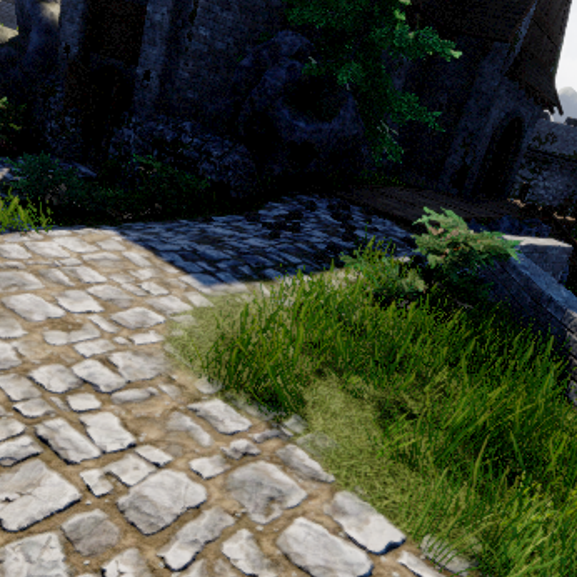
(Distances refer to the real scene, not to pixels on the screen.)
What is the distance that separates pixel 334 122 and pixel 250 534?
1040 cm

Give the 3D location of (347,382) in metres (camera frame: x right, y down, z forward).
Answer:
(0.48, 0.74, 4.16)

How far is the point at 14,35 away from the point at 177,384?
60.9 feet

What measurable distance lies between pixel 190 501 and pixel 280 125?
9.79m

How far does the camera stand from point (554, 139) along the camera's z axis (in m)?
43.7

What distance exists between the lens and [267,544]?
2486mm

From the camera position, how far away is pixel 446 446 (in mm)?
3422

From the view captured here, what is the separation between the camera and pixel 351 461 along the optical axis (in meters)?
3.22

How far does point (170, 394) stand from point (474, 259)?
3.96 metres

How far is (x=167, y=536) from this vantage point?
241cm

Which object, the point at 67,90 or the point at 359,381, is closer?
the point at 359,381

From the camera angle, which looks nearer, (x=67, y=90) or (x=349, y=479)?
(x=349, y=479)

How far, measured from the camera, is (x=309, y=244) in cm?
787

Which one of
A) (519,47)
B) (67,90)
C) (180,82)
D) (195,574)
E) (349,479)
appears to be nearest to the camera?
(195,574)

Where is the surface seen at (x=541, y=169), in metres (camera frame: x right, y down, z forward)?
(22.21, -10.44, 45.08)

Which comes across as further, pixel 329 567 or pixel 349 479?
pixel 349 479

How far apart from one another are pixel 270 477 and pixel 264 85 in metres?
9.55

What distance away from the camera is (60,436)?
288 cm

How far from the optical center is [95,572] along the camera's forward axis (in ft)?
7.12

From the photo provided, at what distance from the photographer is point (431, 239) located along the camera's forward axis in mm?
6622

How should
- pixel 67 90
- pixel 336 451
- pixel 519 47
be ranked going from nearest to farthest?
pixel 336 451 → pixel 67 90 → pixel 519 47

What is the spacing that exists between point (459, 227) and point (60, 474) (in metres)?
5.07

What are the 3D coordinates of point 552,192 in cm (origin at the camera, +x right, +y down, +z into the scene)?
(2306, -833, 4469)
